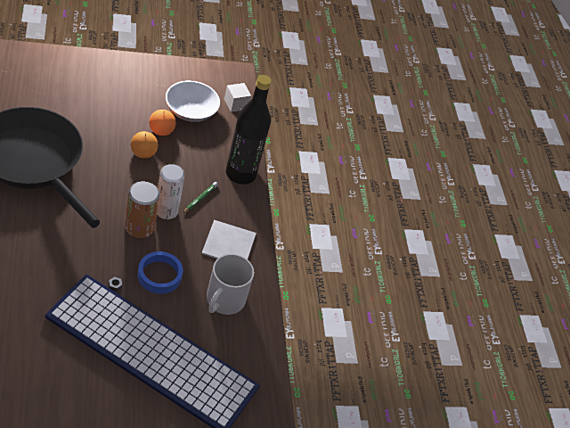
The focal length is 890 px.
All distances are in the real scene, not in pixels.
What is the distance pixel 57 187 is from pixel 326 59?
6.986 feet

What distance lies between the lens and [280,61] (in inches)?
149.67

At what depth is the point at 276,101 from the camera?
363.3cm

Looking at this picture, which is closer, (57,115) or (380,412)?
(57,115)

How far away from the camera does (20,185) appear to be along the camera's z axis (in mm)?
1965

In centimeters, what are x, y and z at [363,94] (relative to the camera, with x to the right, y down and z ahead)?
(33.4, -50.4, 377.1)

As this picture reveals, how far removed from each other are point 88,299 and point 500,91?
8.725 ft

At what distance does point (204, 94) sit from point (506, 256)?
5.111 ft

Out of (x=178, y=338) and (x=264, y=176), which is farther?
(x=264, y=176)

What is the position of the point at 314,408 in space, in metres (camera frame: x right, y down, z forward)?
(0.093, 0.604, 2.759)

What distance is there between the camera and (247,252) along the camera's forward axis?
78.50 inches

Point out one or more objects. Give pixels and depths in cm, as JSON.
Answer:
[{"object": "can", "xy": [142, 209], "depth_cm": 188.7}, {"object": "tile", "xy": [228, 241], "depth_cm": 200.4}]

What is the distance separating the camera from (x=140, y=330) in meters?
1.797

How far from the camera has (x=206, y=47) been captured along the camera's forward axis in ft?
12.330

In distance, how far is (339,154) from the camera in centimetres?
350.8

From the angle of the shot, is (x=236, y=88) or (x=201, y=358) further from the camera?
(x=236, y=88)

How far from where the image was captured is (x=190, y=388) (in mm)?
1735

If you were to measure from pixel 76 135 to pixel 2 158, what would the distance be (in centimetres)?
17.4
